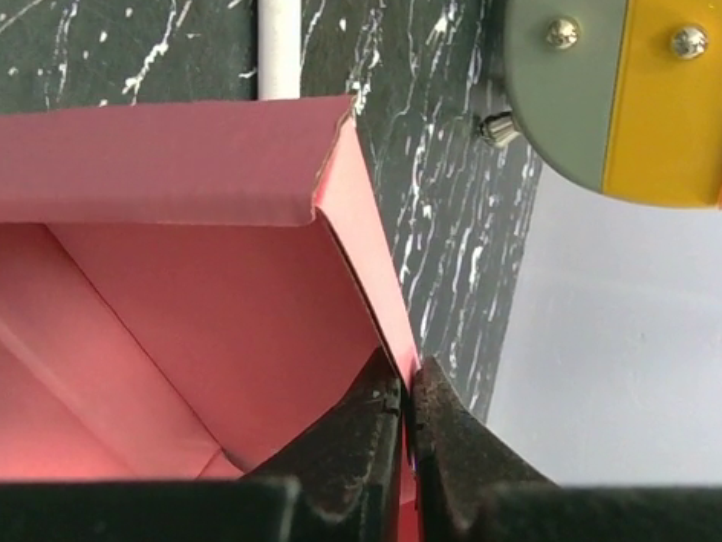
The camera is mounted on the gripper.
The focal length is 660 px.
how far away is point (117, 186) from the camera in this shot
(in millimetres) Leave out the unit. 100
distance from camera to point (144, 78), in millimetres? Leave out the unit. 172
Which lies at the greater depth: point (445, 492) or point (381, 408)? point (381, 408)
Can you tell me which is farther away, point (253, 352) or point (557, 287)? point (557, 287)
